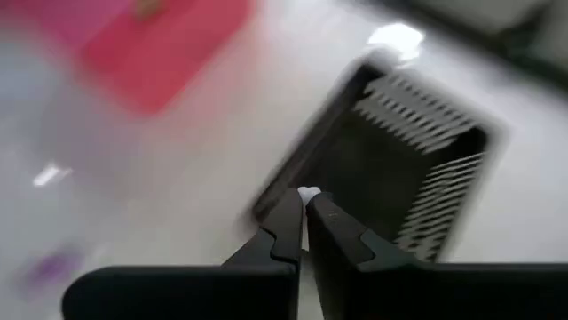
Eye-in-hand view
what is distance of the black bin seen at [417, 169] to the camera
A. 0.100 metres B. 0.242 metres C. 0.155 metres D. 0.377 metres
B
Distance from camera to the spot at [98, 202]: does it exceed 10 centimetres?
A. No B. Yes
B
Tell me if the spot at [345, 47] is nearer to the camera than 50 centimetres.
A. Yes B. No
A
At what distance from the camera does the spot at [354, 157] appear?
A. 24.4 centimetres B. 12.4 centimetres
A
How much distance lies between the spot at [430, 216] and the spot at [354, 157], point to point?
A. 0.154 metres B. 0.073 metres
B
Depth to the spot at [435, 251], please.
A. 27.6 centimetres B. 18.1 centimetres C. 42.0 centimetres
B
